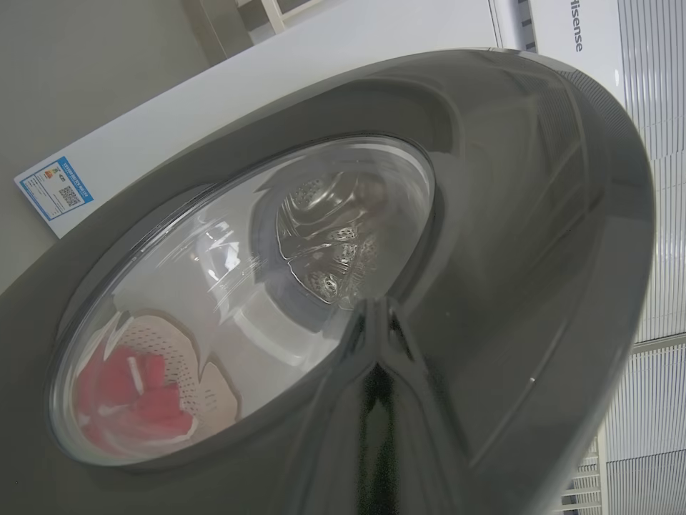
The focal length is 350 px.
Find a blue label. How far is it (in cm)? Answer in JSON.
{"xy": [54, 189], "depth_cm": 47.3}
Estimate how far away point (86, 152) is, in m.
0.443
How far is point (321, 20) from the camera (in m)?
0.350
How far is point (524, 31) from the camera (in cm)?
35.2
